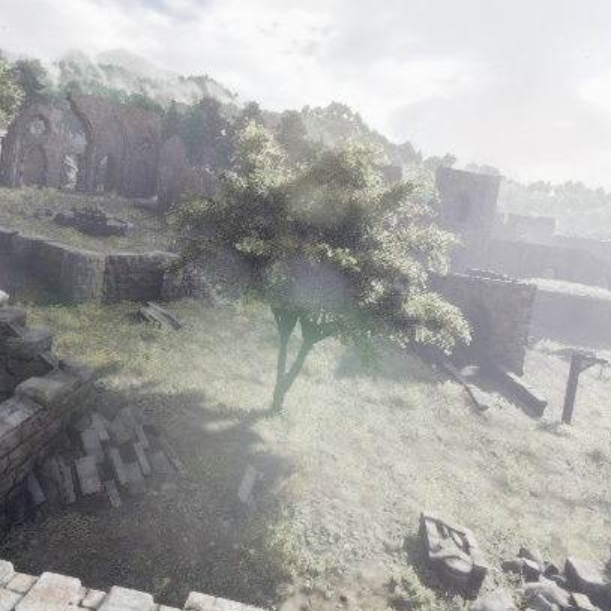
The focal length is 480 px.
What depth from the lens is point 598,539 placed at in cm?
1514

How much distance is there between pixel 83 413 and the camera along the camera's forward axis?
12.9 metres

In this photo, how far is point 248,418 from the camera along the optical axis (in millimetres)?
16567

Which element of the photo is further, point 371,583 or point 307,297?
point 307,297

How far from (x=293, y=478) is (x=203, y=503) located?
2575 millimetres

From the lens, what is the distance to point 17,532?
33.2ft

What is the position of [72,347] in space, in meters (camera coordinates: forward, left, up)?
(18.40, 8.64, -1.43)

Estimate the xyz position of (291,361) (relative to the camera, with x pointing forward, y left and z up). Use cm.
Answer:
(2241, 59, -236)

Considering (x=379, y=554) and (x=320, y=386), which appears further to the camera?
(x=320, y=386)

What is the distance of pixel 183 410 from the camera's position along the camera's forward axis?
52.2ft

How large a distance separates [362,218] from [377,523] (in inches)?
326

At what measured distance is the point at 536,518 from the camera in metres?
15.4

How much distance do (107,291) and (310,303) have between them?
43.4 ft

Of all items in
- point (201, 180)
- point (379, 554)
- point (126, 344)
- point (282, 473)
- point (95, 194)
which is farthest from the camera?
point (95, 194)

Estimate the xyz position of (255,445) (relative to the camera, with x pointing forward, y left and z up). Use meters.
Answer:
(14.91, 1.44, -3.98)

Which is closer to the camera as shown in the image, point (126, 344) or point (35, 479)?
point (35, 479)

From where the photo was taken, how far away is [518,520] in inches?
597

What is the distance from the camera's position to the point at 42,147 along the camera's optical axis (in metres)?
42.7

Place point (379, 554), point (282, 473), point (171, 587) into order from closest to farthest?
point (171, 587)
point (379, 554)
point (282, 473)

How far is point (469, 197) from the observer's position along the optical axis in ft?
149

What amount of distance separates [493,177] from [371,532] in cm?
4006

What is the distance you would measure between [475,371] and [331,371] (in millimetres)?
10176

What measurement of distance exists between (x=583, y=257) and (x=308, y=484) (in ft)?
142
